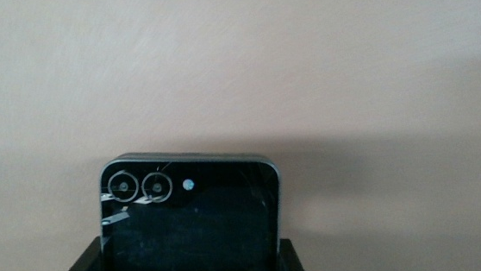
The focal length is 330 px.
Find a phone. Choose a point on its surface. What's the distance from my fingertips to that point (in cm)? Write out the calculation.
Where the fingertips would meet: at (195, 251), depth ≈ 16.4 cm
Phone: at (190, 221), depth ≈ 14.0 cm
Forward = object depth - fingertip depth = 14.0 - 16.4 = -2.4 cm
Right of the fingertips ≈ -0.1 cm
Down from the fingertips ≈ -2.1 cm
Straight-line distance = sqrt(forward^2 + right^2 + down^2) = sqrt((-2.4)^2 + (-0.1)^2 + (-2.1)^2) = 3.2 cm
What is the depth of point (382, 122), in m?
0.168
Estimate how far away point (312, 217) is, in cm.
17.3
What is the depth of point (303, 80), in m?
0.167
